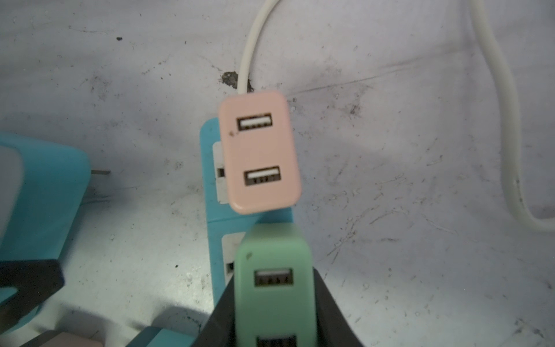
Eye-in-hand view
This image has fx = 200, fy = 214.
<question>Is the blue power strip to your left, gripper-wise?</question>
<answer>yes</answer>
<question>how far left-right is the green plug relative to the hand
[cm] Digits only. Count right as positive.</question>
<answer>0.1</answer>
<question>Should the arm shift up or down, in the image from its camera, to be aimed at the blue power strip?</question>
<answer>up</answer>
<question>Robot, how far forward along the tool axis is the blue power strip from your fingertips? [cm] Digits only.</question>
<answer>2.5</answer>
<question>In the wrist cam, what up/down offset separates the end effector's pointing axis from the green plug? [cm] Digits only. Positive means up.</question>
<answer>3.1</answer>
